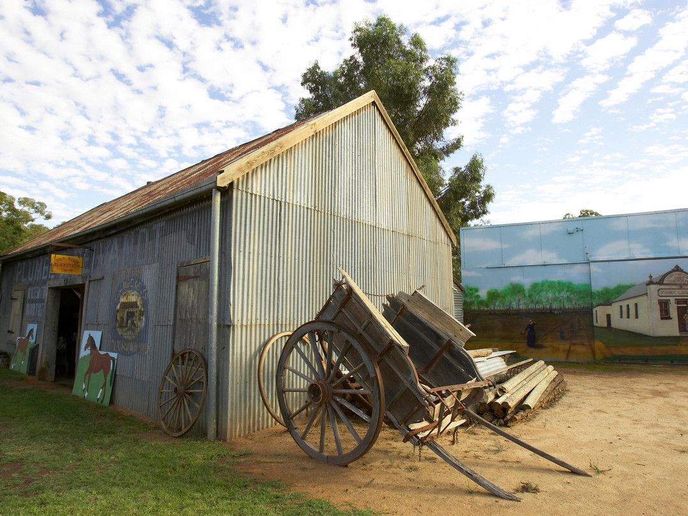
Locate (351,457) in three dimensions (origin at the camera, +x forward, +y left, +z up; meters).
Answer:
(4.94, -0.09, -2.32)

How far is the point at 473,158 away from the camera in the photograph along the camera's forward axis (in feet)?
76.1

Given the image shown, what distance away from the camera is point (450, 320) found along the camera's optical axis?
5.58 m

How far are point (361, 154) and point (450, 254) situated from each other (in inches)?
205

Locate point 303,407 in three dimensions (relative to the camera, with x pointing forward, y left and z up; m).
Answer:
(5.43, 0.52, -1.91)

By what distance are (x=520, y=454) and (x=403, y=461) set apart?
5.55ft

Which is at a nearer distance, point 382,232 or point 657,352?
point 382,232

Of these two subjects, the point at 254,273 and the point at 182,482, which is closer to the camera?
the point at 182,482

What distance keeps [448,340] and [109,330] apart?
7841mm

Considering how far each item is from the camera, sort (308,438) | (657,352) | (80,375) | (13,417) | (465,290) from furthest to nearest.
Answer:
(465,290)
(657,352)
(80,375)
(13,417)
(308,438)

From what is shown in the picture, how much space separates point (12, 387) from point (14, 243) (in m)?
23.4

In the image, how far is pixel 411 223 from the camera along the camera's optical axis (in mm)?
11420

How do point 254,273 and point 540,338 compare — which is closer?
point 254,273

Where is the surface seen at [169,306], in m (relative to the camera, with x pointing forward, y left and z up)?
(7.78, 3.19, -0.88)

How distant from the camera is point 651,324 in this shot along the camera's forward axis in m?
16.7

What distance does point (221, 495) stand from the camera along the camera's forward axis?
4.45 m

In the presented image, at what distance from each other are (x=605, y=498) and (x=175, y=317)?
673cm

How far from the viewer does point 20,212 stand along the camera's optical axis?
109 ft

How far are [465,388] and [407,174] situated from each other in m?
7.78

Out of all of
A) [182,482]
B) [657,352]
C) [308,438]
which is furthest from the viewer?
[657,352]

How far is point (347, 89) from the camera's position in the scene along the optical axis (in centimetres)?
2336

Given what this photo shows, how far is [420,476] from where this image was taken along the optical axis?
5050 mm

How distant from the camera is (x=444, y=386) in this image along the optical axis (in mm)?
5491
